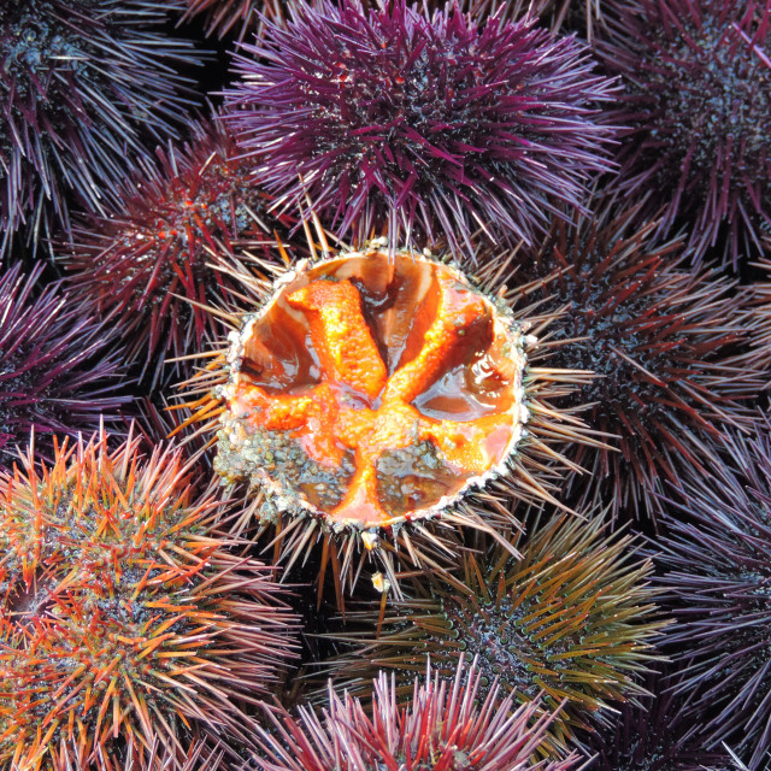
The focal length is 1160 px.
the cut-open urchin half at (382, 410) how wide
I need it in mm. It's about 69 mm across.
How wide does the hand have to open to take the spiky shell at (407, 523), in mm? roughly 67 mm
Give me the range from the camera to the spiky shell at (407, 523). I need it in mm. The spiky shell at (407, 523) sits about 190 mm away.
